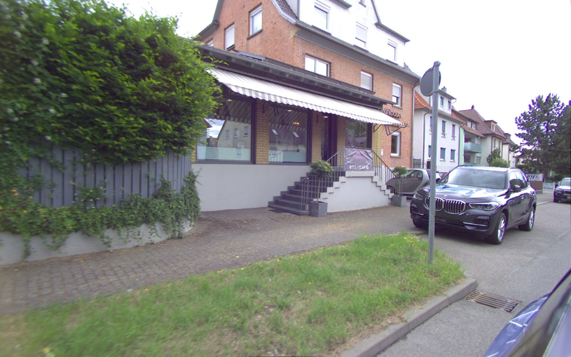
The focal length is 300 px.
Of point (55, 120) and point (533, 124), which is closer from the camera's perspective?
point (55, 120)

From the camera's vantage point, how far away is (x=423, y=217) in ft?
23.7

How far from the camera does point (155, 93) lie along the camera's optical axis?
477cm

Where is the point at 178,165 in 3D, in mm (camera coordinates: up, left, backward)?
(179, 1948, -5569)

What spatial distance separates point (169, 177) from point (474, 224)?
6353 millimetres

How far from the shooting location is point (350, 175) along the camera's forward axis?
33.5 feet

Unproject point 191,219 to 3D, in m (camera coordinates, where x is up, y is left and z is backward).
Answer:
(-0.88, 1.86, -6.07)

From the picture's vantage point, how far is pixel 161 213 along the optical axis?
16.9ft

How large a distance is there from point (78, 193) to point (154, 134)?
139 centimetres

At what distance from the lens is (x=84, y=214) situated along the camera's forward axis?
14.3ft

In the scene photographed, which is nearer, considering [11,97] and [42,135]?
[11,97]

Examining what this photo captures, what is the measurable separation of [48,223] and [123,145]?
1.42m

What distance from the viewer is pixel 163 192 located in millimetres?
5203

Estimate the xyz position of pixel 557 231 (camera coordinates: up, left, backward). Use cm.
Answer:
(-153, -775, -829)

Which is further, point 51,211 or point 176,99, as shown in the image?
point 176,99

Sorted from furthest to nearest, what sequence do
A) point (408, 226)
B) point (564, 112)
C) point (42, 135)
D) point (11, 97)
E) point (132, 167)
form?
point (564, 112), point (408, 226), point (132, 167), point (42, 135), point (11, 97)

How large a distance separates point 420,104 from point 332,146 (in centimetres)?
2002

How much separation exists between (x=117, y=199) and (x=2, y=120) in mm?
1680

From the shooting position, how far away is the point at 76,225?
169 inches

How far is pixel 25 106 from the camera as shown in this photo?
3.85m

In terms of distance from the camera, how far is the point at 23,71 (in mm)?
3787

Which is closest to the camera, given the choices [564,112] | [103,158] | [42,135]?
[42,135]

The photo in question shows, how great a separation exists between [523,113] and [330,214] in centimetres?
4649
